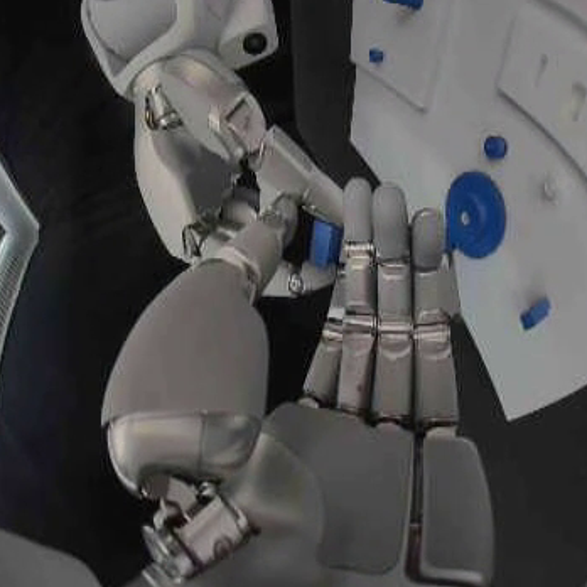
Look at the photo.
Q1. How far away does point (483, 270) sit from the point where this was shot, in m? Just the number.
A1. 0.160

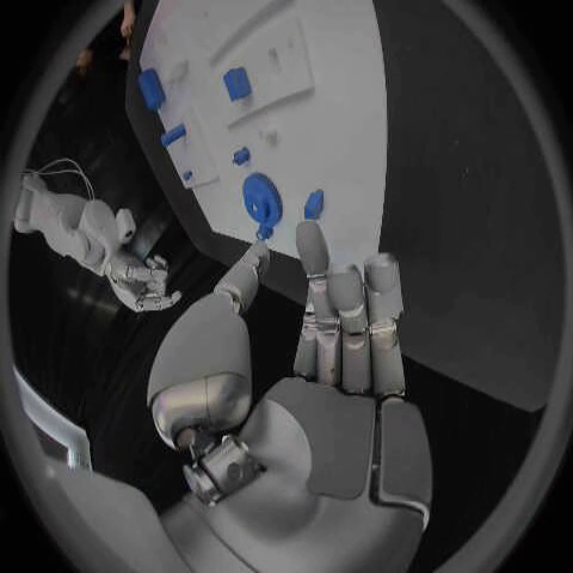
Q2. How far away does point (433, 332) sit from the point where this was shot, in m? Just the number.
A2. 0.158

